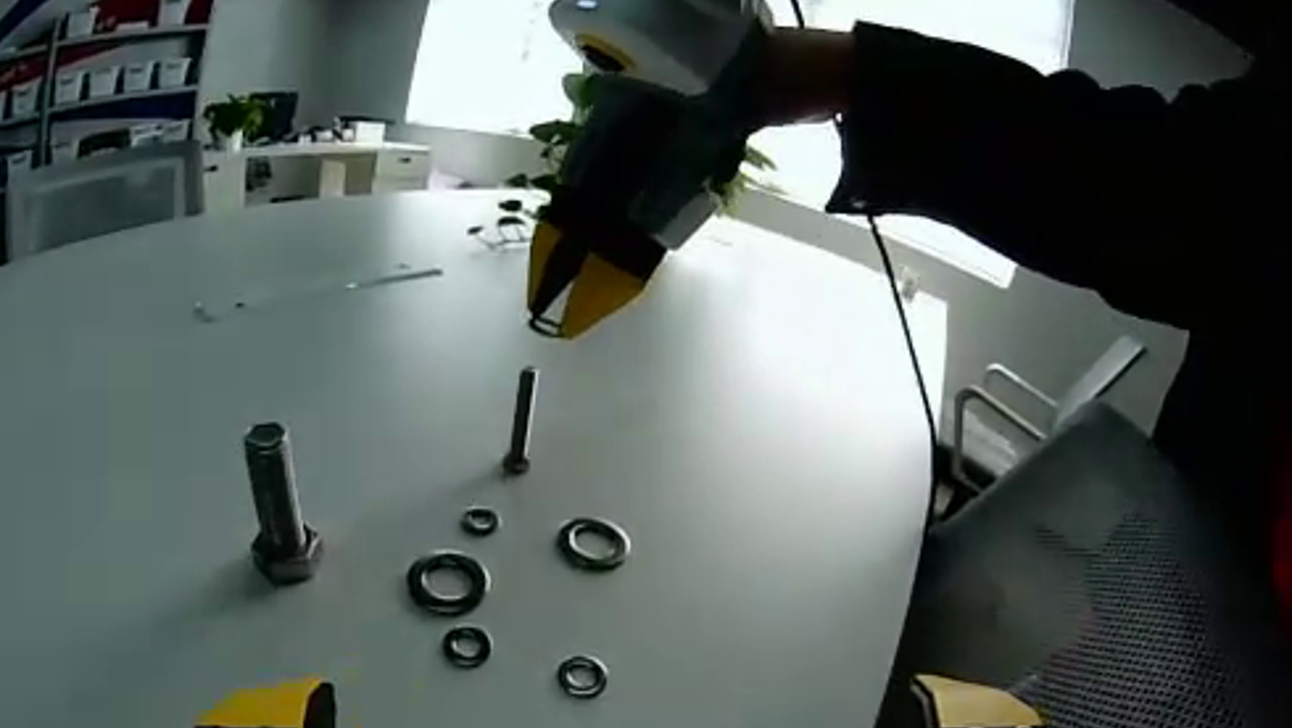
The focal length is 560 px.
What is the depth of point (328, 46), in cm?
385.4
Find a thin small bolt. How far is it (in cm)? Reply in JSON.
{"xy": [515, 462], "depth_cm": 31.8}
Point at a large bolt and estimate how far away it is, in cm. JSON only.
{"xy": [288, 547], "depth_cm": 21.1}
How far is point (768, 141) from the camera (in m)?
2.425
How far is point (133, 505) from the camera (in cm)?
21.4
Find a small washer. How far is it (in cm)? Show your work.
Position in the image: (576, 528)
Endpoints: (557, 544), (628, 544)
Apparent size = 628 - 557 = 71 px
Physical size ≈ 3.6 cm
Distance = focal length · physical size / apparent size = 560 · 3.6 / 71 = 28.4 cm
